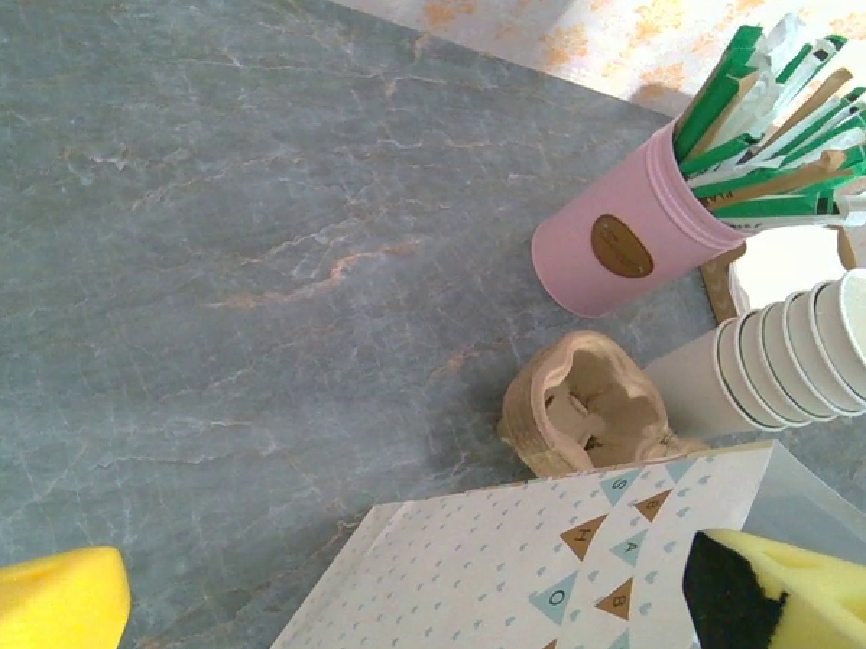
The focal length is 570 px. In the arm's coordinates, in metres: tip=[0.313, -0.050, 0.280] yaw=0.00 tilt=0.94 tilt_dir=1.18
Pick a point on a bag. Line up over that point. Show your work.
Bag: pixel (519, 593)
Where the gripper would land: (189, 576)
Gap right in the picture ≈ 0.072 m
Gap up in the picture ≈ -0.007 m
Picture right, in the arm's axes = (cos(yaw), sin(yaw)) = (cos(0.00), sin(0.00)) = (1.000, 0.000)
Picture up, in the arm's axes = (-sin(yaw), cos(yaw)) = (0.000, 1.000)
Move = gap right × picture right + gap up × picture up = 0.072 × (1.000, 0.000) + (-0.007) × (0.000, 1.000) = (0.072, -0.007) m
Goal = tip + move = (0.313, -0.050) + (0.072, -0.007) = (0.385, -0.057) m
Length of the move = √(0.072² + (-0.007)²) = 0.072 m
Already lined up (within 0.02 m)? 0.072 ≥ 0.02, so no
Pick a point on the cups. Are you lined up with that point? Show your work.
Cups: pixel (787, 354)
Where the gripper would land: (189, 576)
Gap right in the picture ≈ 0.324 m
Gap up in the picture ≈ 0.127 m
Picture right, in the arm's axes = (cos(yaw), sin(yaw)) = (cos(0.00), sin(0.00)) = (1.000, 0.000)
Picture up, in the arm's axes = (-sin(yaw), cos(yaw)) = (0.000, 1.000)
Move = gap right × picture right + gap up × picture up = 0.324 × (1.000, 0.000) + 0.127 × (0.000, 1.000) = (0.324, 0.127) m
Goal = tip + move = (0.313, -0.050) + (0.324, 0.127) = (0.637, 0.077) m
Length of the move = √(0.324² + 0.127²) = 0.348 m
Lined up (within 0.02 m)? 0.348 ≥ 0.02, so no
